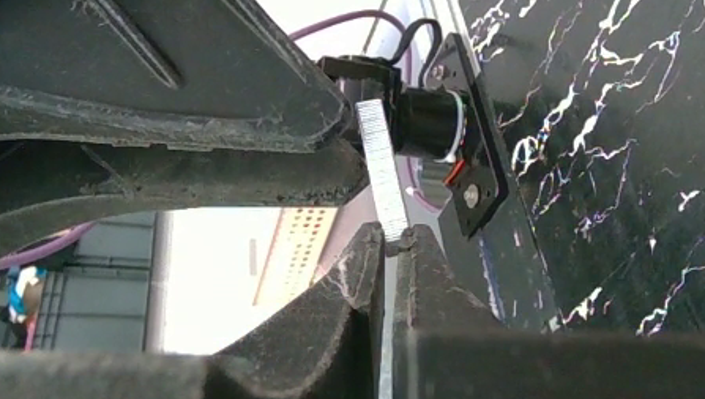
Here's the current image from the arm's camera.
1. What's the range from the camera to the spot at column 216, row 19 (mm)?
151 mm
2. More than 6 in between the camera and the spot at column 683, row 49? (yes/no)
yes
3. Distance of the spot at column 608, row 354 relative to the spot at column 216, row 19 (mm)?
134 mm
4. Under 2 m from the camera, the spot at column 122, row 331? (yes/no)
no
